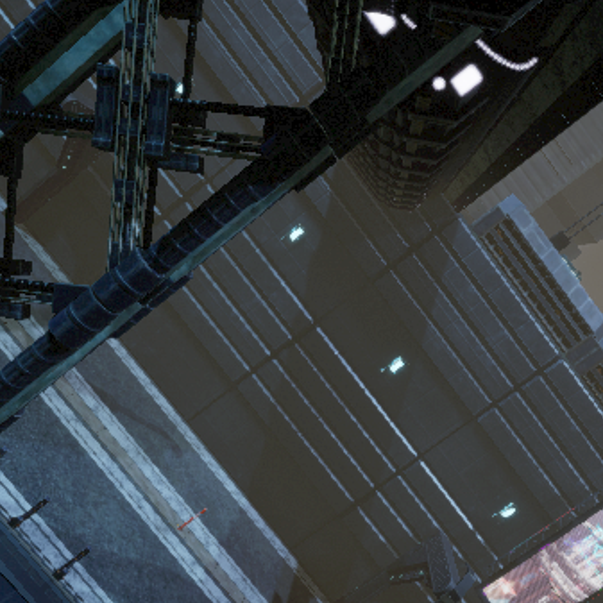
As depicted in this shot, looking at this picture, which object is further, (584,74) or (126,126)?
(584,74)

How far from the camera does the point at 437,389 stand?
19470 millimetres

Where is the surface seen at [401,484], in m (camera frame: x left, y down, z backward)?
(-3.60, 6.54, -19.54)

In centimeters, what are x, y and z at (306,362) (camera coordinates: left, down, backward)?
(-26, 221, -1983)

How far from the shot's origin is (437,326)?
63.2ft

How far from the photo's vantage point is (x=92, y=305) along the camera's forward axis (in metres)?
6.42

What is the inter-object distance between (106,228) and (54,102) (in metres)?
13.7

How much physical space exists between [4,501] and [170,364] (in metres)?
9.30

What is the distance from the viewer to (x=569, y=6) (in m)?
6.54

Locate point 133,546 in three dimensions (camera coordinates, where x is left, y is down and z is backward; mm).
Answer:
(4019, 5992, -13754)

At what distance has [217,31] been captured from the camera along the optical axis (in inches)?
782

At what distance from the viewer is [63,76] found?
7293 mm

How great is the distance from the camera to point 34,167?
21.0 m

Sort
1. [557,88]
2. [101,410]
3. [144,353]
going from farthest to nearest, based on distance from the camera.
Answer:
[144,353] > [101,410] > [557,88]

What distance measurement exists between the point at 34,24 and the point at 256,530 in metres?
16.9

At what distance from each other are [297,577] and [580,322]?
13.3m

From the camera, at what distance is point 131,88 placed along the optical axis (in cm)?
635

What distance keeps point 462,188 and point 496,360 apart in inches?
243

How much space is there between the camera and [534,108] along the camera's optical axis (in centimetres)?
899

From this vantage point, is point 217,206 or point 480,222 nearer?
point 217,206

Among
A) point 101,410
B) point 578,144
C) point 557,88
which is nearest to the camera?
point 557,88

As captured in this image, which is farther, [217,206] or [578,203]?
[578,203]

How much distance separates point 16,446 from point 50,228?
397 inches
